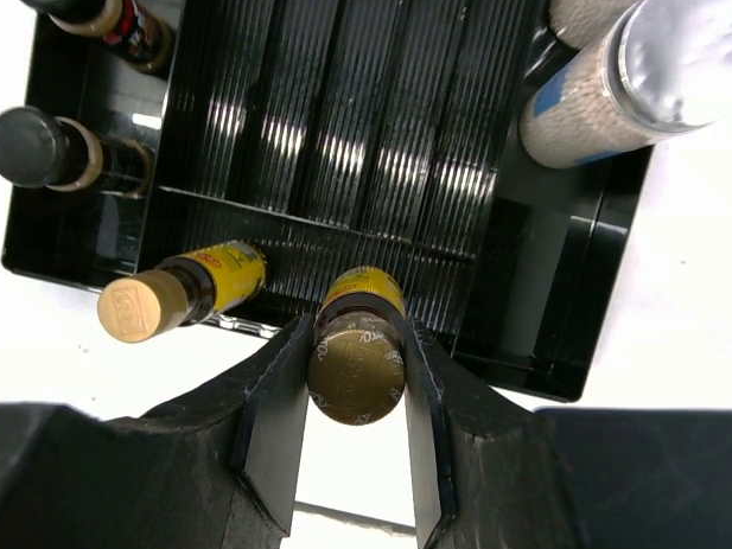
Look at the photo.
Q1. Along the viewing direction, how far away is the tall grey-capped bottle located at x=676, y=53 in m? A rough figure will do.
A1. 0.17

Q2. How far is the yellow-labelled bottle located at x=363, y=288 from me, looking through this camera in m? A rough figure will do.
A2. 0.17

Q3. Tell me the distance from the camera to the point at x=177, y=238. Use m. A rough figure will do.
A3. 0.33

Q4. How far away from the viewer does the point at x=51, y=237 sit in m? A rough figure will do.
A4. 0.34

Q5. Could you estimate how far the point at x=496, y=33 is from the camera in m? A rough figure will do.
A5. 0.31

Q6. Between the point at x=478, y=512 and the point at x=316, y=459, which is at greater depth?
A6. point at x=316, y=459

